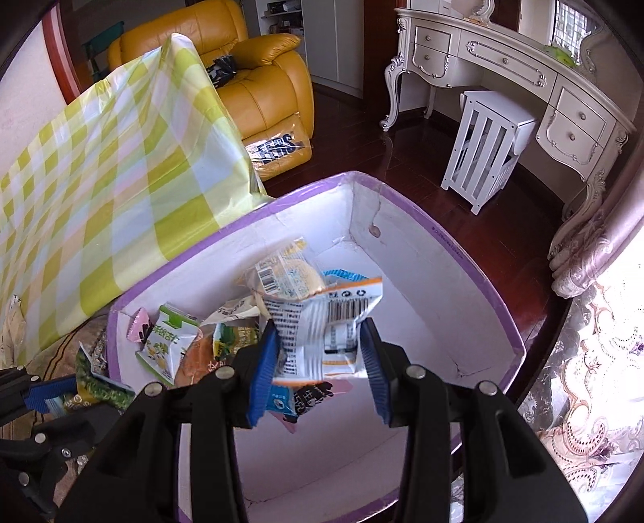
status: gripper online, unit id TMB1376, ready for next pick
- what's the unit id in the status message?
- it's TMB1376
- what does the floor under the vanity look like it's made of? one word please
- wood
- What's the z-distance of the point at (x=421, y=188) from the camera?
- About 1051mm from the camera.
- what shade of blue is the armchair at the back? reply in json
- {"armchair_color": "yellow-orange", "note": "the armchair isn't blue"}
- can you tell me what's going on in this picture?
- a black gripper is reaching into a white bin with purple edges that holds a pile of small packets, in a room with a checkered cloth, an armchair and an ornate white vanity.
